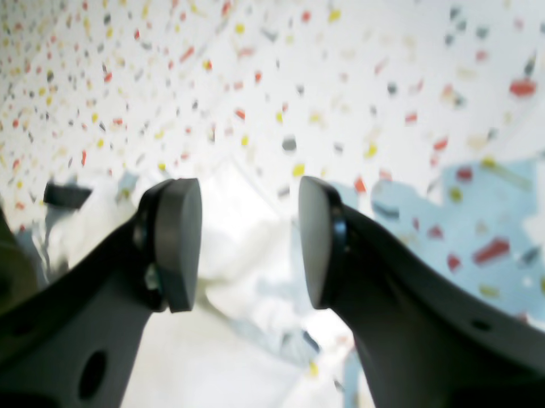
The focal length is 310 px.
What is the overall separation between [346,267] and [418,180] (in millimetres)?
156

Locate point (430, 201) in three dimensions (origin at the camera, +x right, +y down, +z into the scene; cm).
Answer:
(10.3, -0.2, 21.4)

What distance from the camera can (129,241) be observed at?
0.264 ft

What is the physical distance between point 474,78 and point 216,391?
28.3cm

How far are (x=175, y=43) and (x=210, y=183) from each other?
0.621 ft

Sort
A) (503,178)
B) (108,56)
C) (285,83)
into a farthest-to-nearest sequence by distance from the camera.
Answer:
(108,56) > (285,83) > (503,178)

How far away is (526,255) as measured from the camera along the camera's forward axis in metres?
0.19

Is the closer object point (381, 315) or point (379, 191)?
point (381, 315)

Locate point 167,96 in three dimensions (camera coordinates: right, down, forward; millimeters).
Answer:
(-116, -119, 333)

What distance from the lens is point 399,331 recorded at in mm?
68

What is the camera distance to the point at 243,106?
0.29m

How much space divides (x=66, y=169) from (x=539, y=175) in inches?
17.58

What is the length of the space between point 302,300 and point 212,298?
7.2cm

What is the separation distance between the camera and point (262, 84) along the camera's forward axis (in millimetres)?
287

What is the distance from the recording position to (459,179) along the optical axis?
211 mm

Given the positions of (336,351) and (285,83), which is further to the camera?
(285,83)

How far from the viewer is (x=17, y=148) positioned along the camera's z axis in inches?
16.26

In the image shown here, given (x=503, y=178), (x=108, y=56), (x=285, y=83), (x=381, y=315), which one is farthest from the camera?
(x=108, y=56)

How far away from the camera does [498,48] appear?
0.731ft

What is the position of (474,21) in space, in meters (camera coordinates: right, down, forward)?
(0.143, -0.130, 0.233)

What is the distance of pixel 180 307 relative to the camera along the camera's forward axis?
9.2 centimetres

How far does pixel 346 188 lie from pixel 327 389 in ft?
0.45

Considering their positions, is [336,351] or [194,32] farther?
[194,32]
